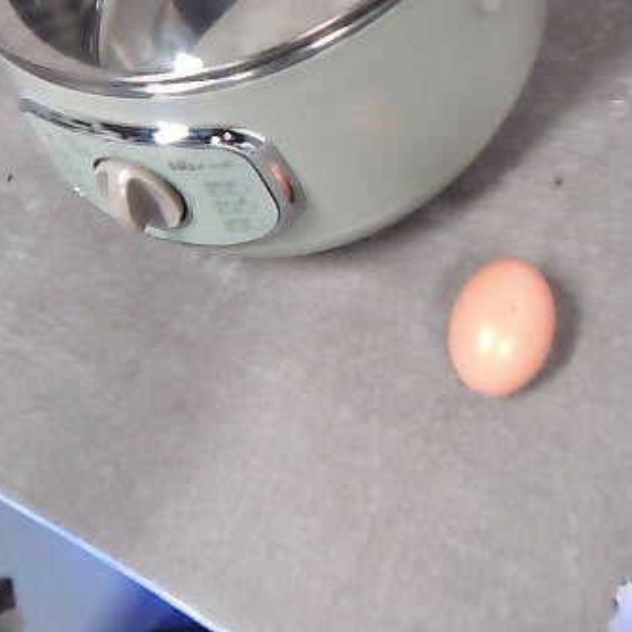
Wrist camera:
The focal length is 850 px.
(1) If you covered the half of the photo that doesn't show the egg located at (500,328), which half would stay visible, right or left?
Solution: Right
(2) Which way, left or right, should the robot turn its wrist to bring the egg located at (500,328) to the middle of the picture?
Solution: Right
